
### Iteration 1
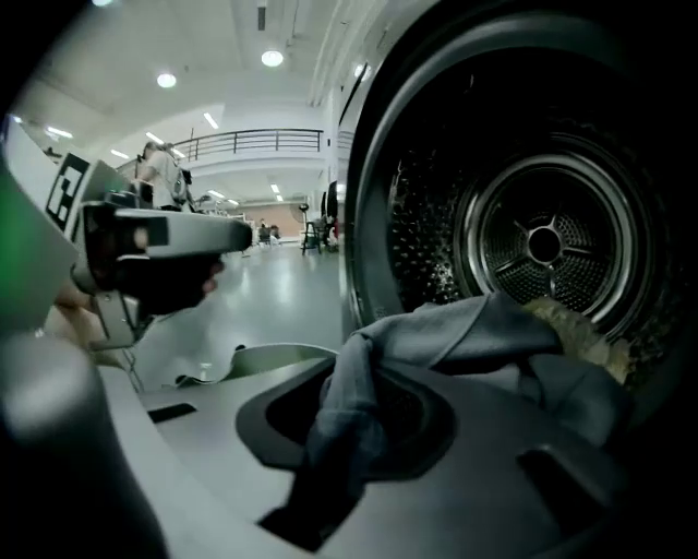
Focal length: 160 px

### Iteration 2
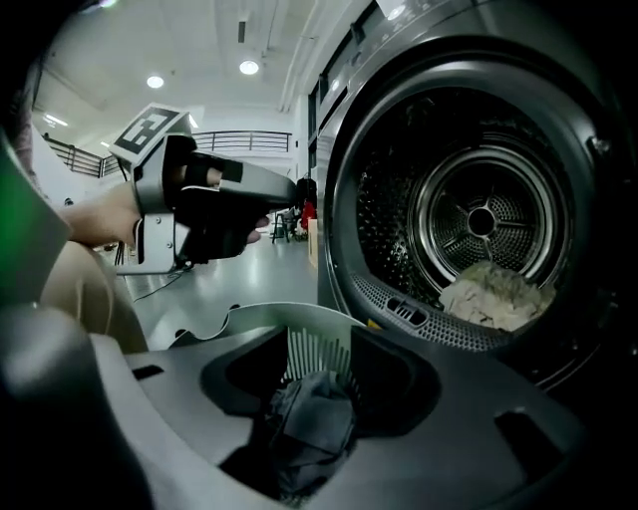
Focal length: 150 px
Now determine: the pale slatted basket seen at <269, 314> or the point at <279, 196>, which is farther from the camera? The pale slatted basket seen at <269, 314>.
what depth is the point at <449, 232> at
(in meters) 0.47 m.
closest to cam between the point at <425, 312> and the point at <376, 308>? The point at <425, 312>.
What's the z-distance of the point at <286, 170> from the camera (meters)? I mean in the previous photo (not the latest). 4.25 m.
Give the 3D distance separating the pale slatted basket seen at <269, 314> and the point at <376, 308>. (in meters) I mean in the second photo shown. 0.23 m.
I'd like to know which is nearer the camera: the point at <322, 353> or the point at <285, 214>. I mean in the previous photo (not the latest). The point at <322, 353>.
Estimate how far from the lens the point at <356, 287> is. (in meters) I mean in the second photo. 0.32 m.
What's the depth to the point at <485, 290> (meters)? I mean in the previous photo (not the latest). 0.46 m.
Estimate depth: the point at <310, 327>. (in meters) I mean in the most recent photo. 0.31 m.
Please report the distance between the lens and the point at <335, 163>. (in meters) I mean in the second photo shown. 0.31 m.
